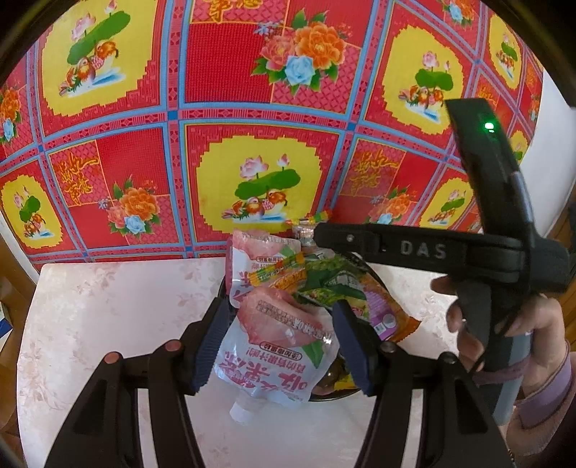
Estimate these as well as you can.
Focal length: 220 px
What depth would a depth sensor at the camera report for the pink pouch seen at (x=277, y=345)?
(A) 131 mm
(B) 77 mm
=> A
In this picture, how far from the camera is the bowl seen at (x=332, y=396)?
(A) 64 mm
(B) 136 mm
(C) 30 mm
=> B
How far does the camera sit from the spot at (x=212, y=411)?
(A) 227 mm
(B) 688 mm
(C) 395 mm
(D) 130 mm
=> D
